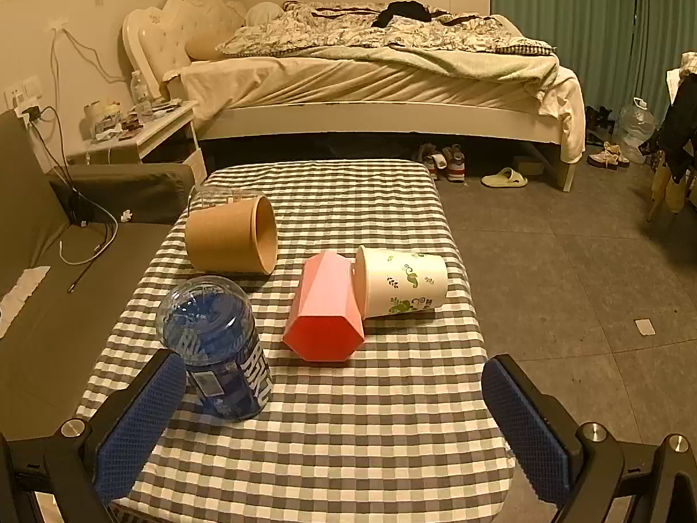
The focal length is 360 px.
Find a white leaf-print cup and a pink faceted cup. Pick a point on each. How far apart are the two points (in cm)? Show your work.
White leaf-print cup: at (402, 283), depth: about 31.2 cm
Pink faceted cup: at (328, 308), depth: about 28.3 cm
Gap in the image plane: about 6.8 cm
Depth gap = 31.2 - 28.3 = 2.9 cm
Total distance = sqrt(gap in the image plane^2 + depth gap^2) = sqrt(6.8^2 + 2.9^2) = 7.4 cm
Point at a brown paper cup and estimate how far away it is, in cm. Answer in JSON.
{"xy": [233, 243], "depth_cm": 35.8}
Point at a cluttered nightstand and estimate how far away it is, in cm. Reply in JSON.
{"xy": [135, 135], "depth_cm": 105.3}
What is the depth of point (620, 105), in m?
2.328
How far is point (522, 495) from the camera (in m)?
0.538
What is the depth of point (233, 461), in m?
0.236
